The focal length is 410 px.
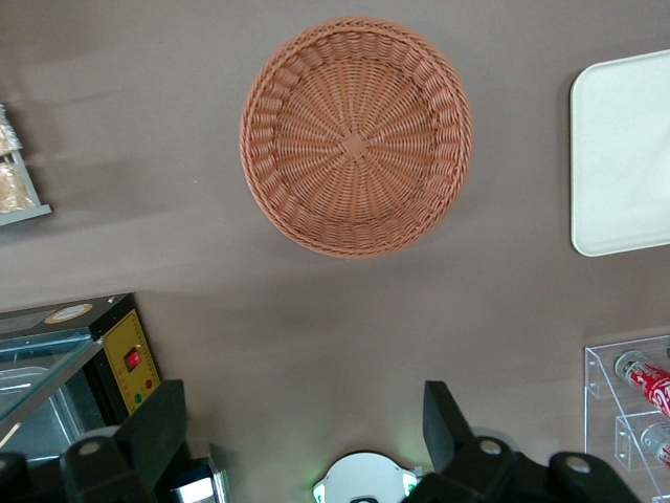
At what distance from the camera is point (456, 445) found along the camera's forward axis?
0.112m

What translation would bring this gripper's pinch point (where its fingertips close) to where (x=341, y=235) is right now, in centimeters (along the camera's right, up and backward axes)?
(1.8, 8.3, -40.7)

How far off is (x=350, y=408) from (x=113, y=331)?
38.9 centimetres

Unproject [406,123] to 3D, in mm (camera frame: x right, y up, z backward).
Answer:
(92, 178, -540)

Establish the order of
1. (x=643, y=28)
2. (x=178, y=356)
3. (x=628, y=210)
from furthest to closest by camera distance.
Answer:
(x=178, y=356)
(x=628, y=210)
(x=643, y=28)

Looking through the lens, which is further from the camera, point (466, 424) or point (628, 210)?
point (628, 210)

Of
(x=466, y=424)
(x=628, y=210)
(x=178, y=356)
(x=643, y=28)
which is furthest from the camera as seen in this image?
(x=178, y=356)

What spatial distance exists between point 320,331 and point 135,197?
0.341m

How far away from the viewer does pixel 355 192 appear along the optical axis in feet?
1.867

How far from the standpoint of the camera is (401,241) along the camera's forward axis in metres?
0.548

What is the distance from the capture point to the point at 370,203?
0.574 m

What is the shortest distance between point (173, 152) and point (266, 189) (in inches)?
5.87

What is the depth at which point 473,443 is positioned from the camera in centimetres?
10.7

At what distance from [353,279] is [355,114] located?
9.36 inches

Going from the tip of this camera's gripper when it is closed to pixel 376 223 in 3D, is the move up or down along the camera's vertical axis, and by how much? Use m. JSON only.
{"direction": "up", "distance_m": 0.099}

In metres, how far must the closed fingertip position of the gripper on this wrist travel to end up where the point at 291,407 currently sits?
0.570

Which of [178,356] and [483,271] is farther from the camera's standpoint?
[178,356]

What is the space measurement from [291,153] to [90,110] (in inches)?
10.99

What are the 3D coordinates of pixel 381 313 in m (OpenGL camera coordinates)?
(0.068, -0.089, -0.638)

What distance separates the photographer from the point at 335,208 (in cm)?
57.6

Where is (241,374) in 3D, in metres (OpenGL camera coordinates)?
(-0.160, -0.195, -0.673)

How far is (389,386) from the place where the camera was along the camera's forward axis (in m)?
0.678

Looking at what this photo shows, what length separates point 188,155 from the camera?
566 millimetres

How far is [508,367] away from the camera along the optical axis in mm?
667

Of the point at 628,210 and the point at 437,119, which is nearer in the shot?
the point at 437,119

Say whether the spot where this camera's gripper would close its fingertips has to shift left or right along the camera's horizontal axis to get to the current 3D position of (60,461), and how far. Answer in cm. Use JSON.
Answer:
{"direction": "left", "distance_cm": 5.7}

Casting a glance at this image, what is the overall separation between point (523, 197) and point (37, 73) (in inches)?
26.96
